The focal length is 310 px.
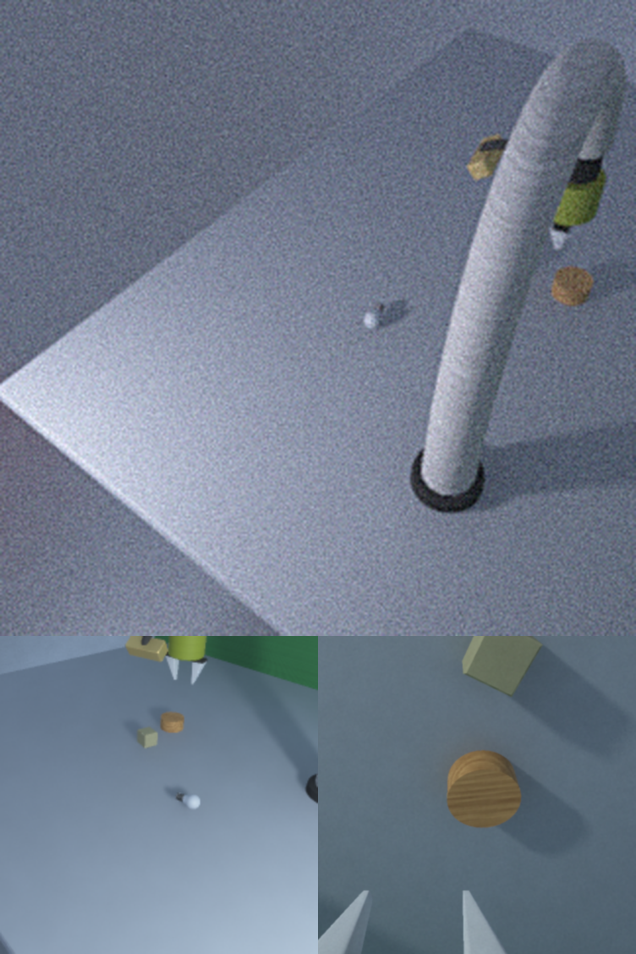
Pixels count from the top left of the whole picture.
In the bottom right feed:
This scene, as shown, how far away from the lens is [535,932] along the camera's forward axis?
1.310ft

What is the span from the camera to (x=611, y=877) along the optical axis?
1.111ft

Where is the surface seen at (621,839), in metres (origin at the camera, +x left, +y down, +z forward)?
(-0.137, 0.041, 0.304)

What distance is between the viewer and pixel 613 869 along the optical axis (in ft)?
1.084

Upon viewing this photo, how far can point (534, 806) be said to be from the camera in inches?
10.74

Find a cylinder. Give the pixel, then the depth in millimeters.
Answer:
(483, 789), 224 millimeters

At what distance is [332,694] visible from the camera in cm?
20.1

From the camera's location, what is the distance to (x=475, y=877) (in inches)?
12.91

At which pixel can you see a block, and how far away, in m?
[500,653], 0.164 m

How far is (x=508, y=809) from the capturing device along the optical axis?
9.34 inches

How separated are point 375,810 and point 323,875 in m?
0.112

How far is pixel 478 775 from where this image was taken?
0.711 ft

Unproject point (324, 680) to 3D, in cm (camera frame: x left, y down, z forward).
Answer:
(10.3, -7.7, 19.5)
